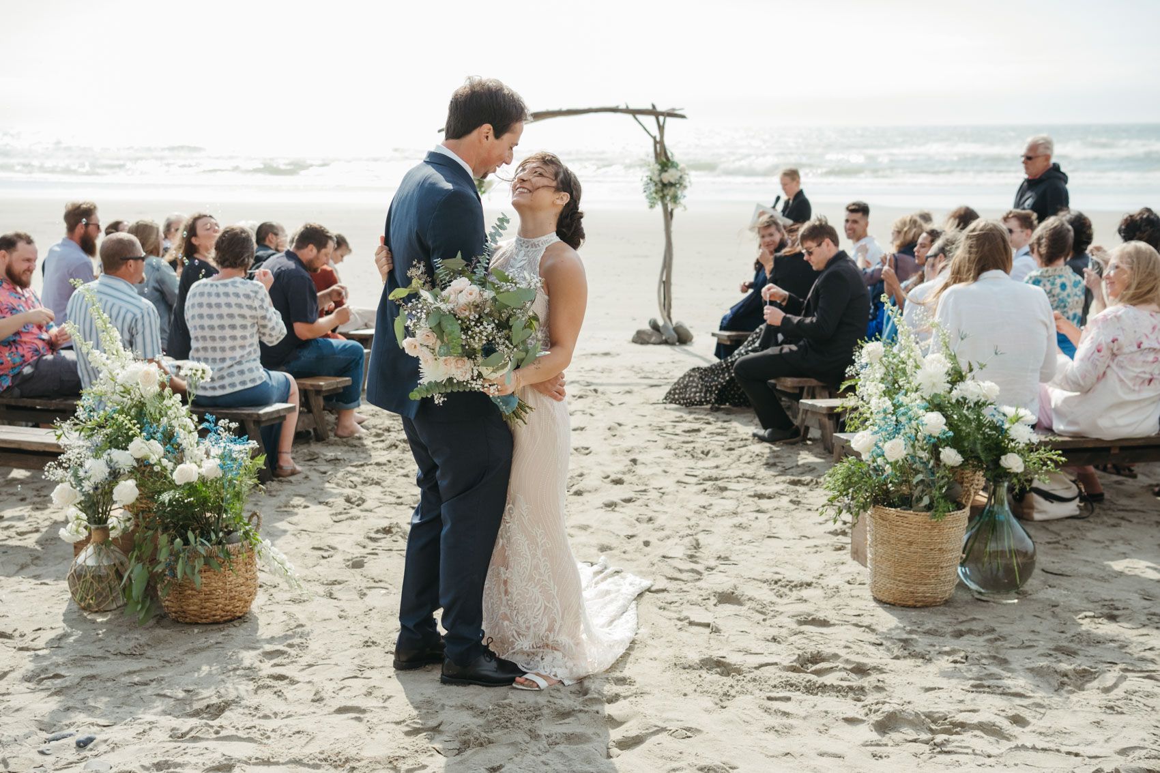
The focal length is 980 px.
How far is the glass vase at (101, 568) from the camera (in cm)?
442.6
